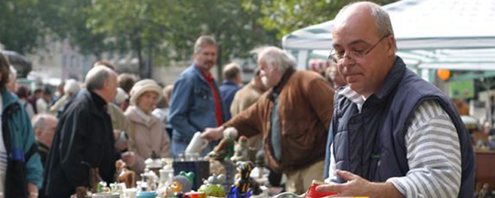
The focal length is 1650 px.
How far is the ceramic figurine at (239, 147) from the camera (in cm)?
1053.0
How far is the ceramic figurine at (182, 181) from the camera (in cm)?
797.9
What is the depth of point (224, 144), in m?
9.978
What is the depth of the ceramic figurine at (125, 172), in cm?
933.9
